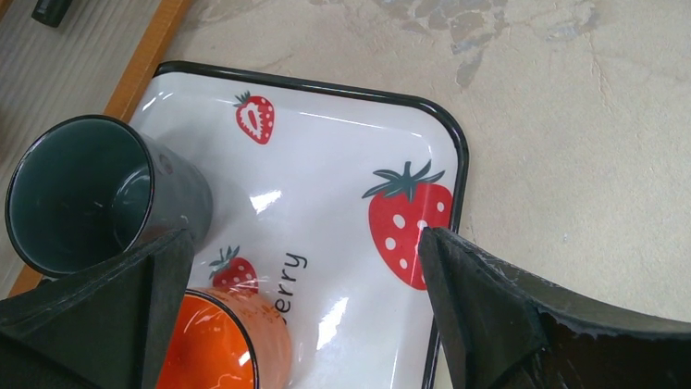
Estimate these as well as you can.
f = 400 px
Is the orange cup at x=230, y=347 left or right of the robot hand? Left
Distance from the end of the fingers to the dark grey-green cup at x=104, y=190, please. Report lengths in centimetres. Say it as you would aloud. Twenty centimetres
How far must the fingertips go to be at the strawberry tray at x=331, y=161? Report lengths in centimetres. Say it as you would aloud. Fifteen centimetres
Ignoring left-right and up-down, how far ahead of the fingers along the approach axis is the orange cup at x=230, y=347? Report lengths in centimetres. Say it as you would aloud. One centimetre
